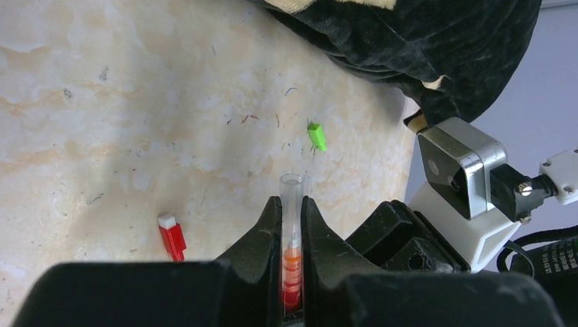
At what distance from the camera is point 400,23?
246 mm

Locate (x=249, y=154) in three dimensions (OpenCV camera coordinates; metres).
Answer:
(-0.038, -0.009, 0.317)

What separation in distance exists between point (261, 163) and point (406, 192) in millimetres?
442

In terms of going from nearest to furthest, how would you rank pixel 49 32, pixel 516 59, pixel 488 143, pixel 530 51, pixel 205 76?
pixel 488 143
pixel 49 32
pixel 205 76
pixel 516 59
pixel 530 51

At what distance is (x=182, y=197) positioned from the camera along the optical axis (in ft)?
0.874

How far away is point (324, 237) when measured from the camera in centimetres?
9.5

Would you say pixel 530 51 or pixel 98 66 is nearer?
pixel 98 66

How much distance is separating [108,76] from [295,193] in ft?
0.497

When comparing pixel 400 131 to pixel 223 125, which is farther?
pixel 400 131

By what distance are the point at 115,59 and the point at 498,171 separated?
9.18 inches

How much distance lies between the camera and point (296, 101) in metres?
0.361

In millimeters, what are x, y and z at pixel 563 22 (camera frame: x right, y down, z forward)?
(526, -270, 609)

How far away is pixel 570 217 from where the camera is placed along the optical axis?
1.835 ft

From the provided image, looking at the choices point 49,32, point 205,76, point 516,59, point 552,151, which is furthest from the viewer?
point 552,151

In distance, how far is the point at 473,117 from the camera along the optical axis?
44.6 cm

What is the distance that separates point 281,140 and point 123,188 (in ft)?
0.556

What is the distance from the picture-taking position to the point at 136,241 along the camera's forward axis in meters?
0.241

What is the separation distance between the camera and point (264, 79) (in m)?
0.320

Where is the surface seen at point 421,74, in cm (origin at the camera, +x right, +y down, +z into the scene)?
(13.7, -9.3, 33.3)

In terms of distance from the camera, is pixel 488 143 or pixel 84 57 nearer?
pixel 488 143

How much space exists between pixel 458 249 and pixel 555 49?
66.4cm

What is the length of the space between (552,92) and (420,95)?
384mm

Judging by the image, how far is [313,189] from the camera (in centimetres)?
41.0
